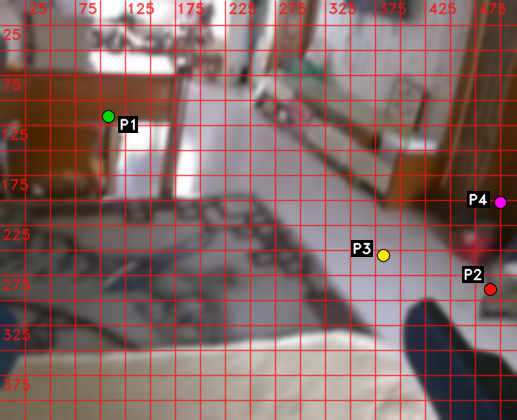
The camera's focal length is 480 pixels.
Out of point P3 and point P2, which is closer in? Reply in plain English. Between point P3 and point P2, the lens is nearest to point P2.
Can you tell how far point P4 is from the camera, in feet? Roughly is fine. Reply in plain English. Along the camera's viewing axis, point P4 is 8 feet out.
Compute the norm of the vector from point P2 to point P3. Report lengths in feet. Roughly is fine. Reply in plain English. The 3D distance between point P2 and point P3 comes to 5 feet.
